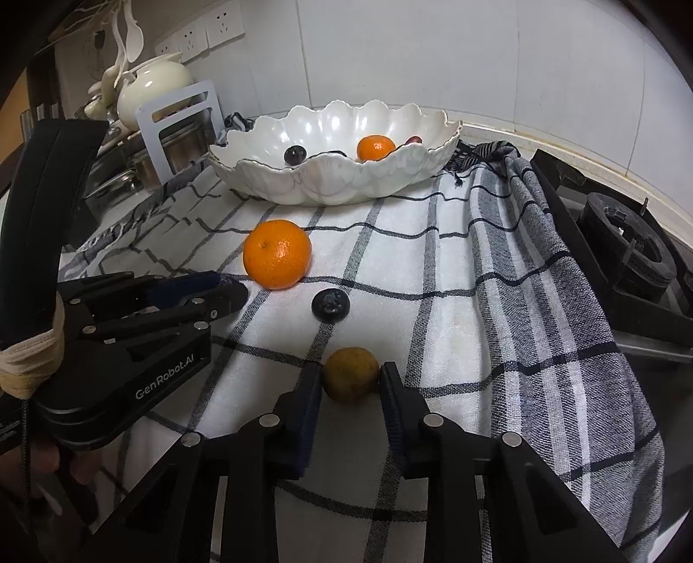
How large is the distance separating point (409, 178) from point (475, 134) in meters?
0.24

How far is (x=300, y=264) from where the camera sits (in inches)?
6.41

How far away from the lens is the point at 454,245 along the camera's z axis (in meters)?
0.19

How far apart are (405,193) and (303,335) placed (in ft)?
0.57

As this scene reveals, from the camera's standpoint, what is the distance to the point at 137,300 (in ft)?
0.41

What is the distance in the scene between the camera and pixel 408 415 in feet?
0.27

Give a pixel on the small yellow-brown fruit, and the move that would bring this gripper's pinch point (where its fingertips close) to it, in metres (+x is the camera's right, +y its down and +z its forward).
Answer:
(350, 374), offset (-0.001, -0.004, -0.017)

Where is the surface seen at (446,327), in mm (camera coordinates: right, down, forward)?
(55, 17, 146)

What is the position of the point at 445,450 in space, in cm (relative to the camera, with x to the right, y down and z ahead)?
(2.7, 4.3, 6.3)

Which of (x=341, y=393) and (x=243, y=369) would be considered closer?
(x=341, y=393)

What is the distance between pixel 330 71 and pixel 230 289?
39.2cm

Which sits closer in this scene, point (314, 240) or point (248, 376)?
point (248, 376)

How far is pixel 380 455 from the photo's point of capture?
0.347 feet

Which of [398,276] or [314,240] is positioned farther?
[314,240]

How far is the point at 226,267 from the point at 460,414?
193mm

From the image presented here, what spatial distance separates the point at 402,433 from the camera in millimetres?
75

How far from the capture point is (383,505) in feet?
0.29

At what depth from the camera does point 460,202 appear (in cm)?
23.1
